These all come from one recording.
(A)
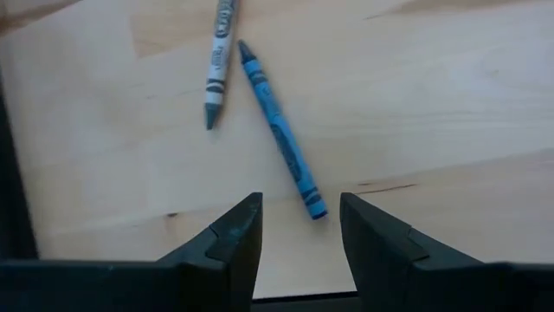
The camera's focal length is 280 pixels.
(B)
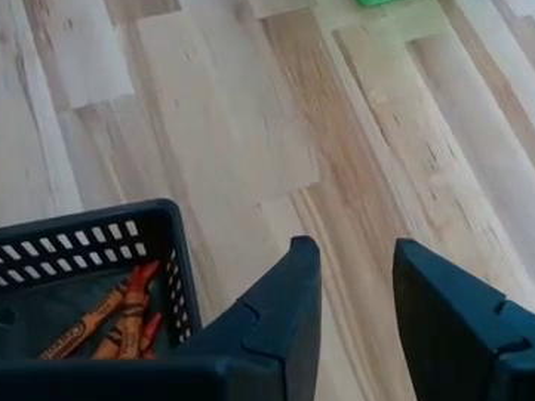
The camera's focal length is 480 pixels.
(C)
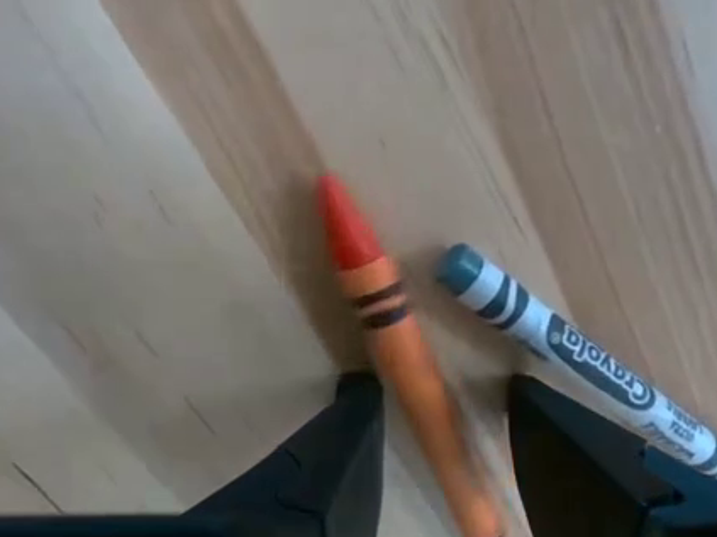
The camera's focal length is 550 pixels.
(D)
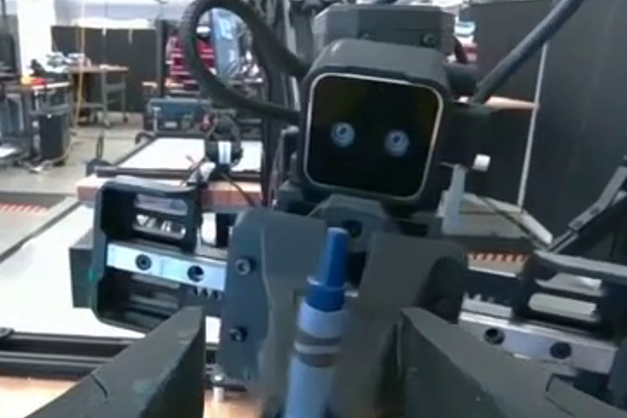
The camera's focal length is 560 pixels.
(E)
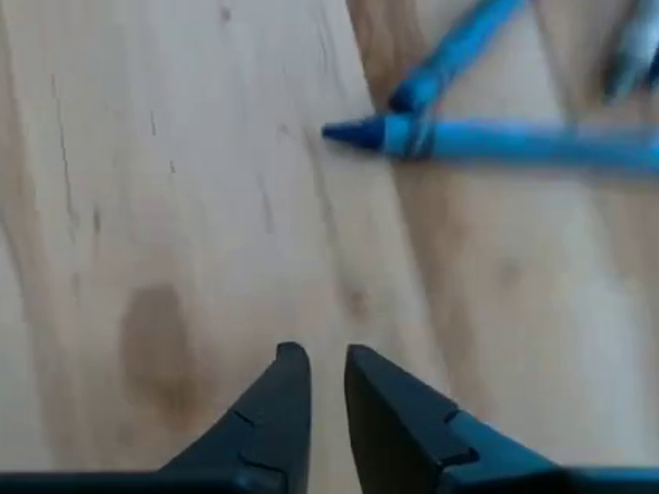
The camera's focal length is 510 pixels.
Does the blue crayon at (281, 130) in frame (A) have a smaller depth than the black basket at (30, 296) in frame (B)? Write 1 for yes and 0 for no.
1
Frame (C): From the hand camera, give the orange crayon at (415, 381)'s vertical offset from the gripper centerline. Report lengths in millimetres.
up: 8
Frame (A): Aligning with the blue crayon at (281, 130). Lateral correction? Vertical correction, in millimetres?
left: 9, then up: 23
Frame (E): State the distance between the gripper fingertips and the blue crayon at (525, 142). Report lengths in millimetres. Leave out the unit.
71
